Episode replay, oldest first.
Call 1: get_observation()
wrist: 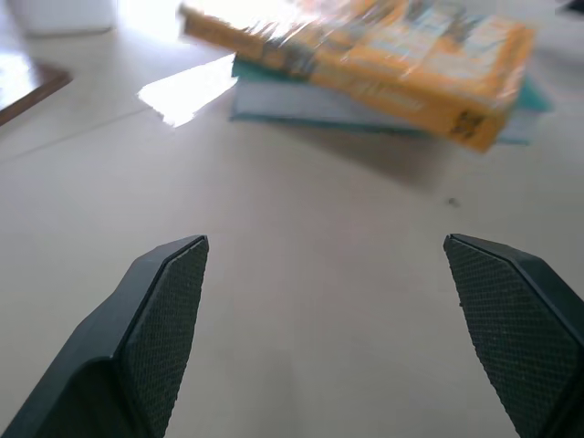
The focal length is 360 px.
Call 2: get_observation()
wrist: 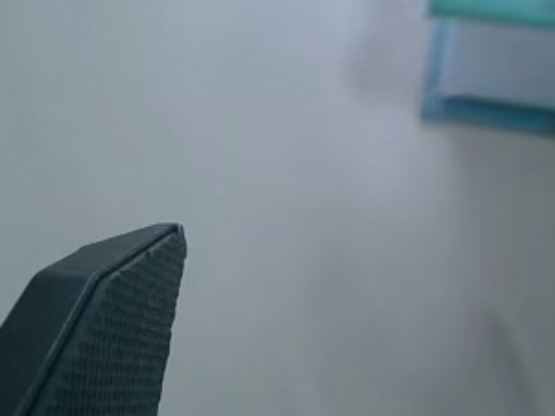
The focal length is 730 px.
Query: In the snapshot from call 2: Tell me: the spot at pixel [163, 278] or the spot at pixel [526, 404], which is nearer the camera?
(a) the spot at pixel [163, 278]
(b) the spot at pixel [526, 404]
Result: a
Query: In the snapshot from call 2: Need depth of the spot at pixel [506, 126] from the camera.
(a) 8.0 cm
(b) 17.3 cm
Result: b
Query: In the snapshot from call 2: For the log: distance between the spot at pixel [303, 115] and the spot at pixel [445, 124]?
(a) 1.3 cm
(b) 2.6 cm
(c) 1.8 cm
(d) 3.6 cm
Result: d
